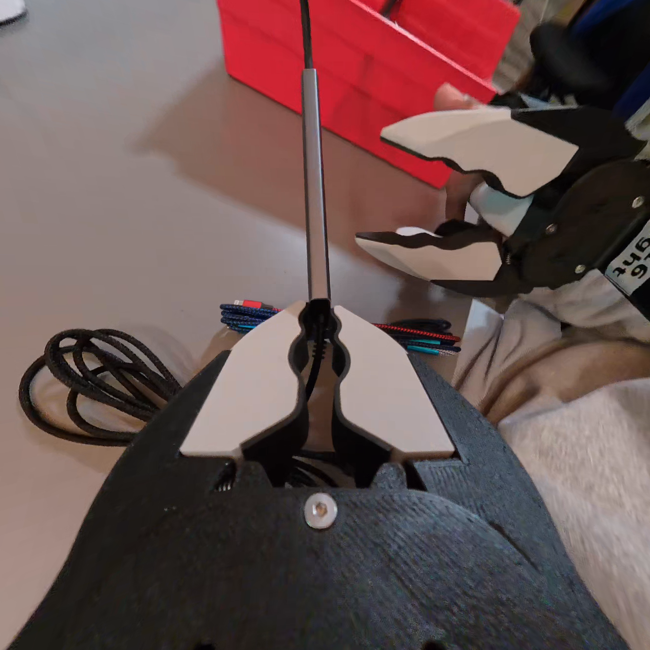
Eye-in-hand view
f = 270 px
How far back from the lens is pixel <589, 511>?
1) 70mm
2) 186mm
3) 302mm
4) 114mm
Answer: 2)
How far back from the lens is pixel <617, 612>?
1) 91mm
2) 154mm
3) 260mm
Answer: 2)
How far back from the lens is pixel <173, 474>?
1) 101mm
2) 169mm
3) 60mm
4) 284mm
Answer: 3)
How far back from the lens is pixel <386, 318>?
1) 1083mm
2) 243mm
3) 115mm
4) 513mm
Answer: 2)
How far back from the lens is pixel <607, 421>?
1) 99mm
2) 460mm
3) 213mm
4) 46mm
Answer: 3)
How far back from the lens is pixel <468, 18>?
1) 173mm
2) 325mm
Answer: 2)
